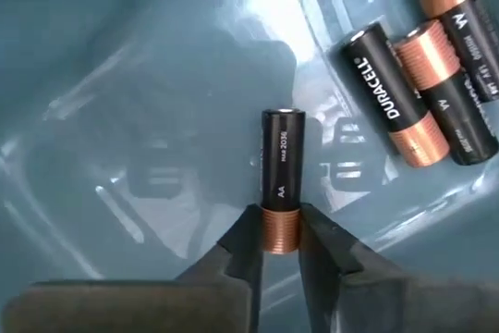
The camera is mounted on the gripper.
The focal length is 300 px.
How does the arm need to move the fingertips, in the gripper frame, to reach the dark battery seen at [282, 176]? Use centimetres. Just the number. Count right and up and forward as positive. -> +0.1, +2.0, -0.7
